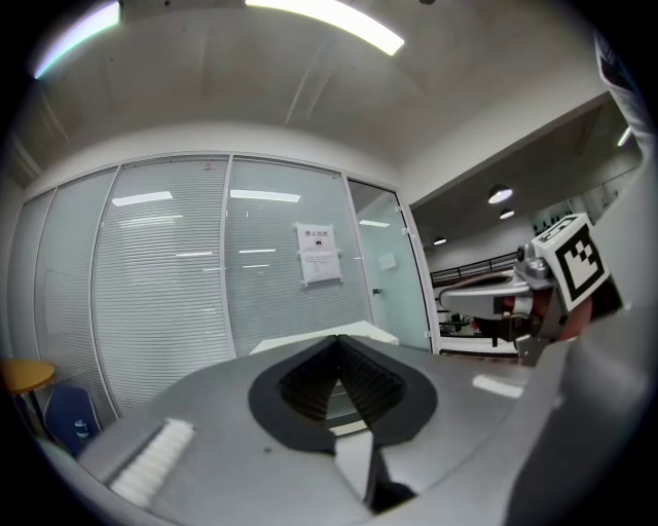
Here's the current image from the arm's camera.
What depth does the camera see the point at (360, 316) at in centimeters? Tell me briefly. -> It's about 121.4 centimeters away.
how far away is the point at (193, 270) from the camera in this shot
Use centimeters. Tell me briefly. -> About 76.0 centimeters.
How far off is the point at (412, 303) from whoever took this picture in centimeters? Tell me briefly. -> It's about 181.0 centimeters away.
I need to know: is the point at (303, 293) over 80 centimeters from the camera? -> Yep.
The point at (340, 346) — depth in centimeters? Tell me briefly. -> About 10.0 centimeters.
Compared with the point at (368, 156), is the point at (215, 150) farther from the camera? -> Nope.
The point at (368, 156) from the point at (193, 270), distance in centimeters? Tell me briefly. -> 230.5 centimeters
